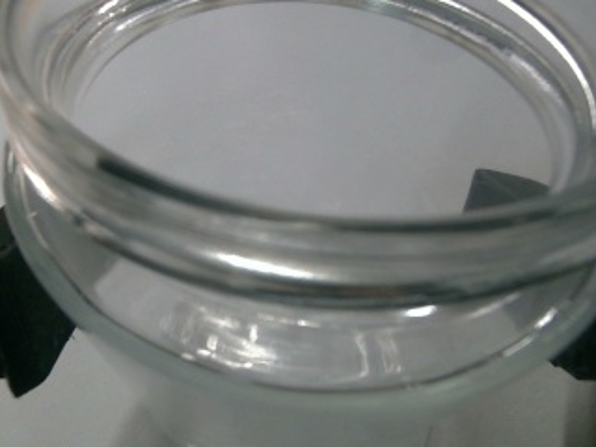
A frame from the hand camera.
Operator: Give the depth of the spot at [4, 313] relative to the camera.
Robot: 66 millimeters.
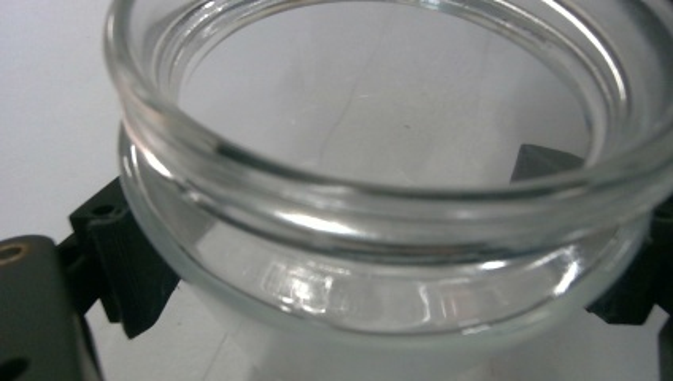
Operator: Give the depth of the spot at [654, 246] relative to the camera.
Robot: 72 millimeters.
